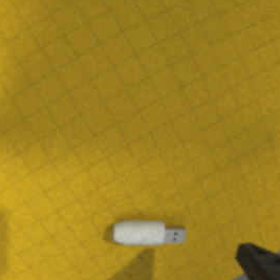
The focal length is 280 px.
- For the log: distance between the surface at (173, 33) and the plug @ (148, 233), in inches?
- around 4 in
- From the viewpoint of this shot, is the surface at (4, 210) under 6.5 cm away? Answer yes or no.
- no
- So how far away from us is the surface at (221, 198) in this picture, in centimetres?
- around 15 cm
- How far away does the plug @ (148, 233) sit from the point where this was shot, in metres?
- around 0.13 m
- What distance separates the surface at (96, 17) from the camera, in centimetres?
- around 12 cm
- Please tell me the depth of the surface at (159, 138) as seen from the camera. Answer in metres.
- around 0.13 m
